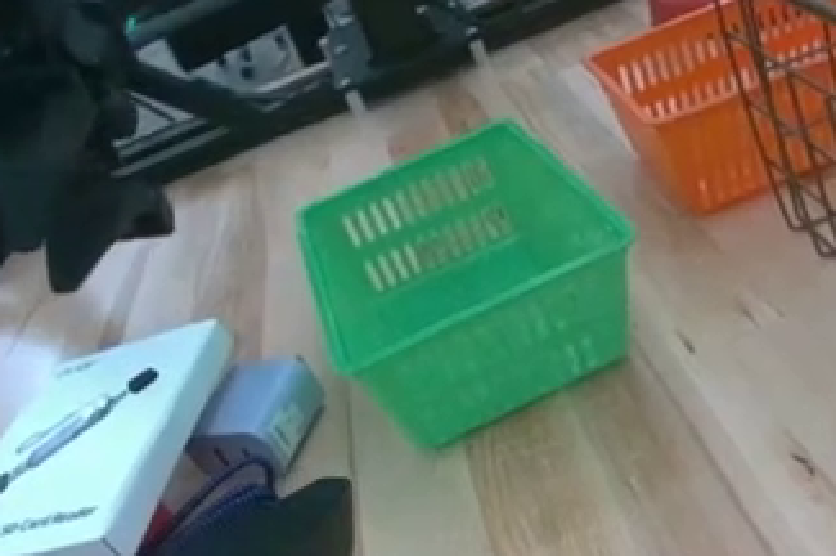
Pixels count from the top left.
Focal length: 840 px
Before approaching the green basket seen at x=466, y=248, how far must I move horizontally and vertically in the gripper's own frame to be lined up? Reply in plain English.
It's 41 mm left and 36 mm down in the gripper's frame.
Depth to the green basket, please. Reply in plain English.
That's 417 mm.
